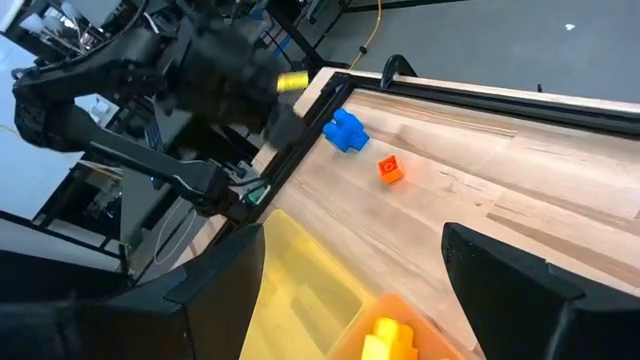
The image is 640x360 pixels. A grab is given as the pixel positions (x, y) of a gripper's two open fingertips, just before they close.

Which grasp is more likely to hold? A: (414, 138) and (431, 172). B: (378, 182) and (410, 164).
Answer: B

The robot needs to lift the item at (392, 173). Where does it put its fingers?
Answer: [[379, 179], [408, 163]]

